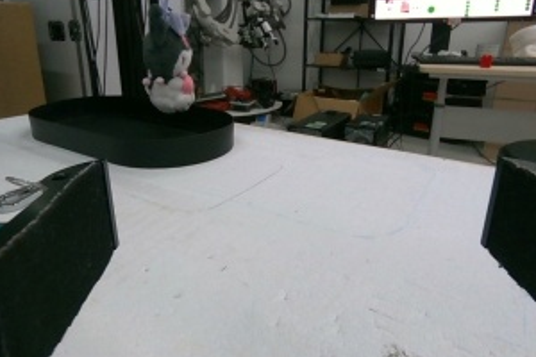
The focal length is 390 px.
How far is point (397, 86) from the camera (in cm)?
273.1
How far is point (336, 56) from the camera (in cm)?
305.2
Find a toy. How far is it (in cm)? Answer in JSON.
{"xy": [168, 83], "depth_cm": 47.5}
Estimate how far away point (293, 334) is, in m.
0.179
